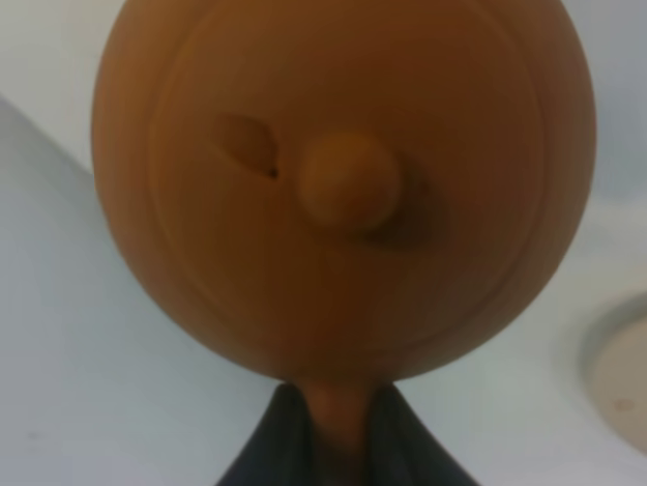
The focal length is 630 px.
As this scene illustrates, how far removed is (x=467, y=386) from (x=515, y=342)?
0.040 m

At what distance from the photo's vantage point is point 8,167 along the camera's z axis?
26.7 centimetres

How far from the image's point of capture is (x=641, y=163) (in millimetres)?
200

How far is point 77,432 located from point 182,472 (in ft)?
0.192

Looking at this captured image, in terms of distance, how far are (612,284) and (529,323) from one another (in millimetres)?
37

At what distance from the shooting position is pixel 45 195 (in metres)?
0.274

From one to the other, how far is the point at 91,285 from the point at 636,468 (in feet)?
0.863

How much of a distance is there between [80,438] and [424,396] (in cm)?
16.5

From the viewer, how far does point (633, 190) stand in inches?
8.20

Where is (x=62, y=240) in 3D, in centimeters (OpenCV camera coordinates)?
(-11.5, -0.1, 28.0)

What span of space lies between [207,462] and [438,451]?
0.259 metres

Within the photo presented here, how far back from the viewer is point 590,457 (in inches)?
11.76

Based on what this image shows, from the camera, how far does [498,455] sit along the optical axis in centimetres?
32.6

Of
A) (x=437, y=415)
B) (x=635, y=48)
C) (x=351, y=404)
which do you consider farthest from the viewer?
(x=437, y=415)

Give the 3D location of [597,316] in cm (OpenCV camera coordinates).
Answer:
(10.9, 2.9, 25.0)

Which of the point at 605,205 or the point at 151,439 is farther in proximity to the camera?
the point at 151,439

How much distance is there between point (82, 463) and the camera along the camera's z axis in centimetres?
28.8

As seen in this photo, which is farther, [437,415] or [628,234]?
[437,415]

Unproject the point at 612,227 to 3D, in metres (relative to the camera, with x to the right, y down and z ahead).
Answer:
(0.103, -0.006, 0.223)

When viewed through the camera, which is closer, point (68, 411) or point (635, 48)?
point (635, 48)

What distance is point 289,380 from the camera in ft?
0.354

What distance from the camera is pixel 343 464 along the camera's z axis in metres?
0.101

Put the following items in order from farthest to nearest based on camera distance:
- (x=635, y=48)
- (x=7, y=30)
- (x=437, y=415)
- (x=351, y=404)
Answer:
(x=437, y=415) > (x=7, y=30) > (x=635, y=48) > (x=351, y=404)
